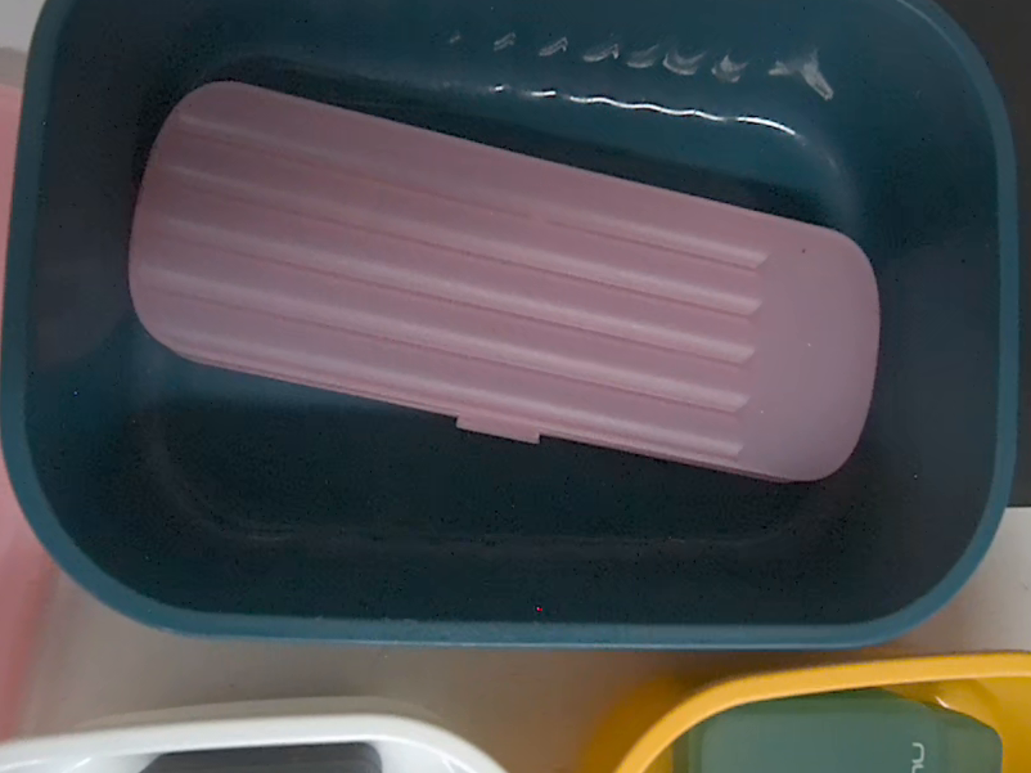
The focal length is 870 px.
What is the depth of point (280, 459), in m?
0.26
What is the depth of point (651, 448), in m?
0.26
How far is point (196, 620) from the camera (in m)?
0.19
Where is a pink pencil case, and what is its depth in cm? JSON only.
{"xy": [360, 254], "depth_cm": 24.0}
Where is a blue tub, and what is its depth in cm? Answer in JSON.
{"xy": [248, 506], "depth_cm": 25.5}
